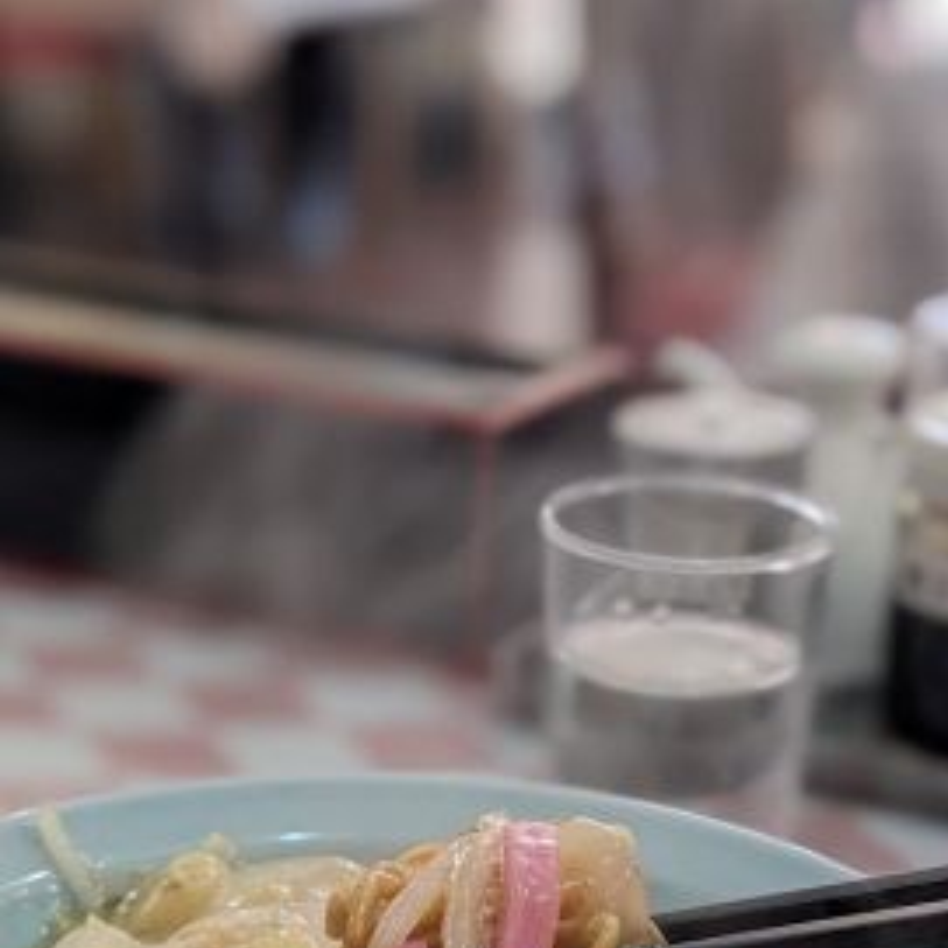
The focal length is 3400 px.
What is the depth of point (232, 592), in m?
1.050
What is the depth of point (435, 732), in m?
0.949
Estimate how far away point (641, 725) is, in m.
0.849
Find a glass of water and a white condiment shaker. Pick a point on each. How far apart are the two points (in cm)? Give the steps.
Glass of water: pixel (683, 638), depth ≈ 84.9 cm
White condiment shaker: pixel (851, 474), depth ≈ 95.4 cm
Gap in the image plane ≈ 7.2 cm
Depth gap = 95.4 - 84.9 = 10.5 cm
Distance = √(gap in the image plane² + depth gap²) = √(7.2² + 10.5²) = 12.7 cm
